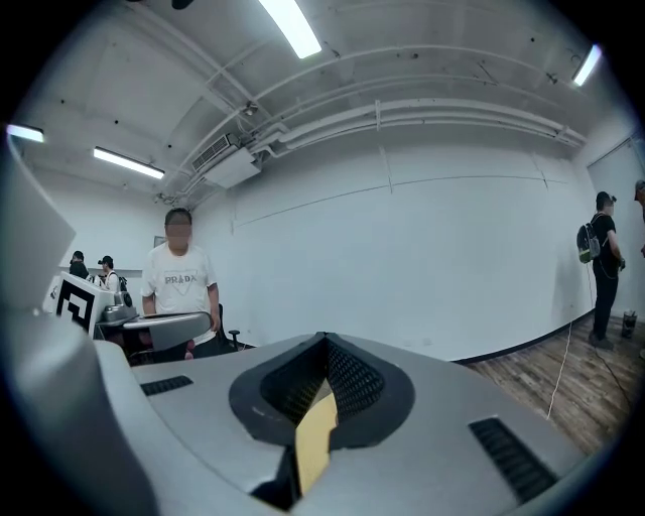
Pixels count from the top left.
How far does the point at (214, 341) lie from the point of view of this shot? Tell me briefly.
Around 96 cm.

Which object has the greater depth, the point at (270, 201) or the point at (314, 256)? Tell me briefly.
The farther one is the point at (270, 201).

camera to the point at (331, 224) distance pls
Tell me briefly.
Looks like 181 cm.

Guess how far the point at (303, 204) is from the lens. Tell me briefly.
Maybe 197 cm.

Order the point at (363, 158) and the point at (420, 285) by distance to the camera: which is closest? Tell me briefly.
The point at (420, 285) is closer.

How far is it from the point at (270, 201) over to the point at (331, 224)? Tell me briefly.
Approximately 110 cm.

